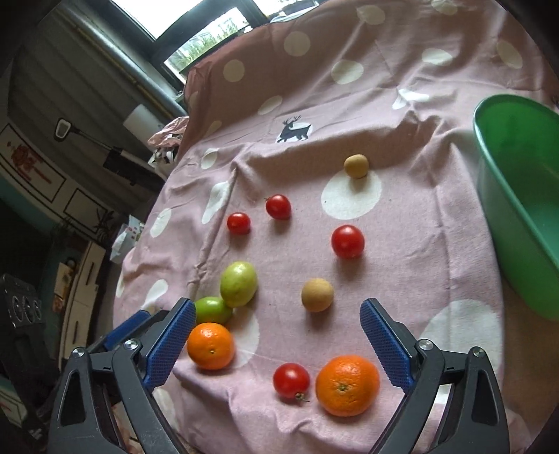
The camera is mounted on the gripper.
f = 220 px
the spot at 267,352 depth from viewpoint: 6.8 inches
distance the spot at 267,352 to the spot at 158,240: 12.5 inches
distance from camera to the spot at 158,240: 14.7 inches
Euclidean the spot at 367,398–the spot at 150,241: 17.5 inches
